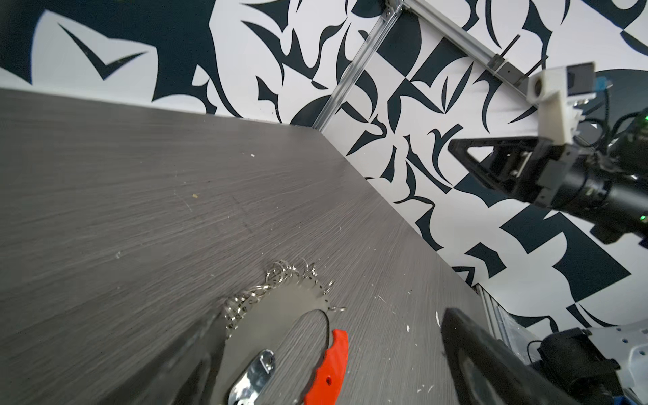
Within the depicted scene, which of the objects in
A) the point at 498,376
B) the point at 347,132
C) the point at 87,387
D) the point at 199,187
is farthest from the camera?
the point at 347,132

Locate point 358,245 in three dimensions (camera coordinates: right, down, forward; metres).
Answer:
(0.051, 0.095, 0.442)

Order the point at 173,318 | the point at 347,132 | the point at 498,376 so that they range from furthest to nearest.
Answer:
1. the point at 347,132
2. the point at 173,318
3. the point at 498,376

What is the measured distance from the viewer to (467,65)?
637 millimetres

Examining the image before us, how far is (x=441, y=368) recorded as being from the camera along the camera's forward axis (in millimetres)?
346

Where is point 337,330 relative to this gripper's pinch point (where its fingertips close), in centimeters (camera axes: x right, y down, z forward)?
(0.7, 10.2, 17.7)

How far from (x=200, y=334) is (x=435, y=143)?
2.466 feet

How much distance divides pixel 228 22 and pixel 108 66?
0.613 ft

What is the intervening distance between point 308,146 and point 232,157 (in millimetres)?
282

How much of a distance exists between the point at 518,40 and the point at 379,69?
361mm

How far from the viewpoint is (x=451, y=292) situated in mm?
556

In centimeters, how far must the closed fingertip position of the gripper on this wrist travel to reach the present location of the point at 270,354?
15.5

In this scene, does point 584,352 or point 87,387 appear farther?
point 584,352

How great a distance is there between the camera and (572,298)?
24.53 inches

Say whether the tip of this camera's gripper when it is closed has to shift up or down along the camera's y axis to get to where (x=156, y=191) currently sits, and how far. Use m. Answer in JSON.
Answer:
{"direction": "up", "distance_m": 0.053}

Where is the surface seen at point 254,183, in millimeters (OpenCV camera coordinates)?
(-129, -16, 376)

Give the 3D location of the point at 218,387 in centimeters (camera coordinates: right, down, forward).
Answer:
(-8.8, 14.0, 17.4)

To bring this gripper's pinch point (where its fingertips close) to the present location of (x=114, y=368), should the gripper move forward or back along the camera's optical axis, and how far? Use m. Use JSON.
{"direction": "forward", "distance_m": 0.056}

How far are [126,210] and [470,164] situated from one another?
0.38 metres

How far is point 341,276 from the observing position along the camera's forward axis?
350mm

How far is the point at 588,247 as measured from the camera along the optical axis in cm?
59.0

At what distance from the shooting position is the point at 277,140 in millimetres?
542

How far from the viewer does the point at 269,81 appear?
542mm

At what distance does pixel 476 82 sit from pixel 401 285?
1.853 feet

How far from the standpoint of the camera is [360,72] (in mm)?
760

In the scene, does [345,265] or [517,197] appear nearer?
[517,197]
